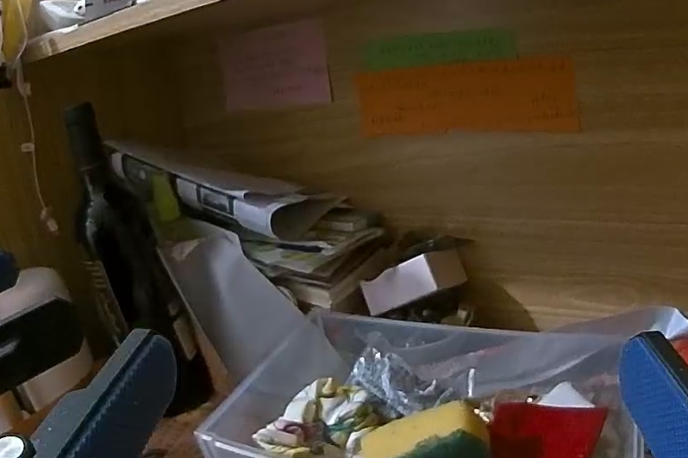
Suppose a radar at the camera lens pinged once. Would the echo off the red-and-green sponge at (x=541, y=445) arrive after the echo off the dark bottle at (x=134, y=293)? no
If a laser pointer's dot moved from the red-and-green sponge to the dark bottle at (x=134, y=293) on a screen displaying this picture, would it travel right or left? left
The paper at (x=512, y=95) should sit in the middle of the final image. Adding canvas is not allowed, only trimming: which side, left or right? left
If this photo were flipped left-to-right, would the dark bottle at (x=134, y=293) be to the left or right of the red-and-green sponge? right
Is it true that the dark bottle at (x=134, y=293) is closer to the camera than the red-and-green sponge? no
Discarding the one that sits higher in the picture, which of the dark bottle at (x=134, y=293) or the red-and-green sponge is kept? the red-and-green sponge
